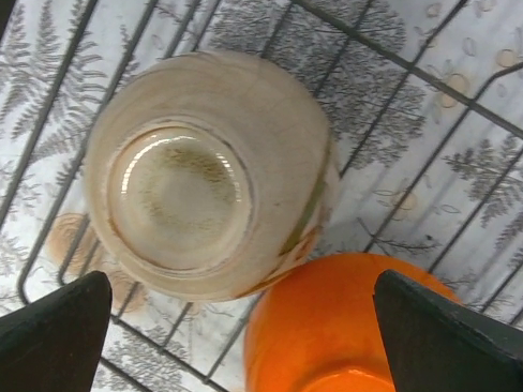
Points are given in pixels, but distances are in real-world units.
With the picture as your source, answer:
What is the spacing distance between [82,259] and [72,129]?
0.078m

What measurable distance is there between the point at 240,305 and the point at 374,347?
3.83 inches

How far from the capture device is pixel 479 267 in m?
0.240

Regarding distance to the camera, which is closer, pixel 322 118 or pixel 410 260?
pixel 322 118

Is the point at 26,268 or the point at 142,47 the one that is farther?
the point at 26,268

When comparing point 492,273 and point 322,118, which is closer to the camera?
point 322,118

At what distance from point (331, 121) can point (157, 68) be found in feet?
0.305

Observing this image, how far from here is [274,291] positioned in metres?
0.227

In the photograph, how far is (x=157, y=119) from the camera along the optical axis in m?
0.173

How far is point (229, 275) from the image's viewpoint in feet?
0.559

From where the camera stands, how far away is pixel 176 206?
171 mm

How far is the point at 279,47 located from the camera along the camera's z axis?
24.1 cm

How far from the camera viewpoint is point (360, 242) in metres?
0.248

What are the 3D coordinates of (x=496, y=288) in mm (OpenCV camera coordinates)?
(120, 48, 240)

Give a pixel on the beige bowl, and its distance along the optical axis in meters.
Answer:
[204, 174], 0.166 meters

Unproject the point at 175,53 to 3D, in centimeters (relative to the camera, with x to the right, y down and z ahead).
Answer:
(-4.6, -7.6, 25.0)

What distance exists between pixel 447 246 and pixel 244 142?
132 mm

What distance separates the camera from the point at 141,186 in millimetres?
171
